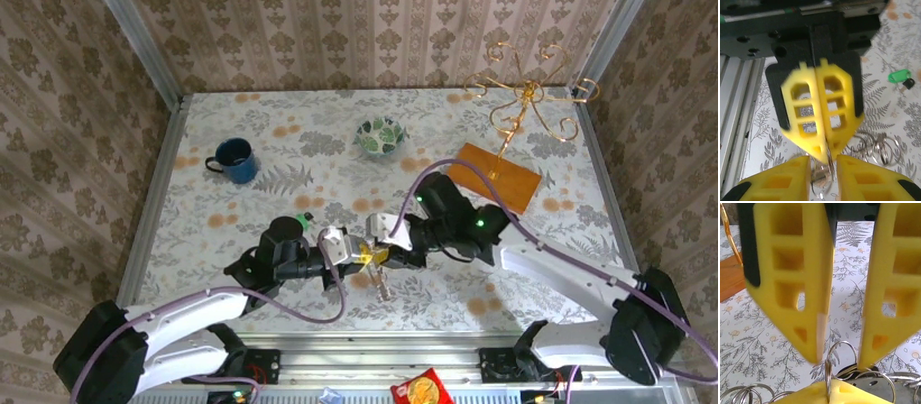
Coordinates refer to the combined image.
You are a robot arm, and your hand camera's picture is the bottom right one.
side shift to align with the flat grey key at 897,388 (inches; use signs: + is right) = 2.8
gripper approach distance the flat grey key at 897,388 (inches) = 3.4
